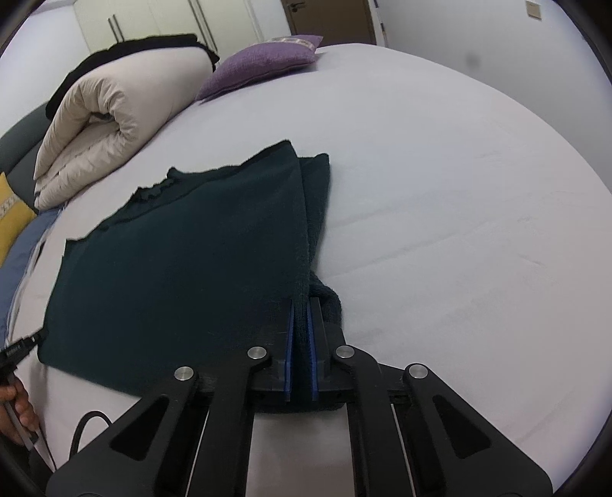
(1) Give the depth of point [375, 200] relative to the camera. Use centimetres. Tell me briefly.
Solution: The distance between the lens and point [375, 200] is 18.1 cm.
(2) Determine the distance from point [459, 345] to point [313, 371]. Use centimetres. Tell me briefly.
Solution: Point [313, 371] lies at a distance from point [459, 345] of about 9.1 cm.
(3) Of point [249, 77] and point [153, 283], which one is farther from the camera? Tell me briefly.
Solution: Looking at point [153, 283] and point [249, 77], the one further back is point [249, 77].
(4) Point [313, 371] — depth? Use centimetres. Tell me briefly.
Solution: The distance from the camera to point [313, 371] is 7.1 cm.
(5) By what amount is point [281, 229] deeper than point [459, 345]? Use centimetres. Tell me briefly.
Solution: Measured from the camera, point [281, 229] sits behind point [459, 345] by 6.9 cm.
